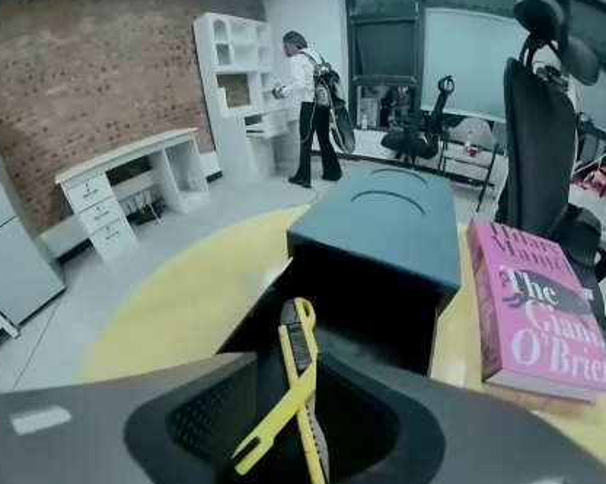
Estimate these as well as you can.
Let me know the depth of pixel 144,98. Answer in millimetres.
Pixel 144,98 sits about 1629 millimetres away.
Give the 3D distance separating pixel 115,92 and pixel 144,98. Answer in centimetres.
Around 29.8 centimetres.
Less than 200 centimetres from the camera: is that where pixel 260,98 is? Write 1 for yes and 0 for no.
0
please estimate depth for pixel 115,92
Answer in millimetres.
Roughly 1378 millimetres.
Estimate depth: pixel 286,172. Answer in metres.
Around 2.638 metres.
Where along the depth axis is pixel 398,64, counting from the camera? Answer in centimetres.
222.3 centimetres or so.
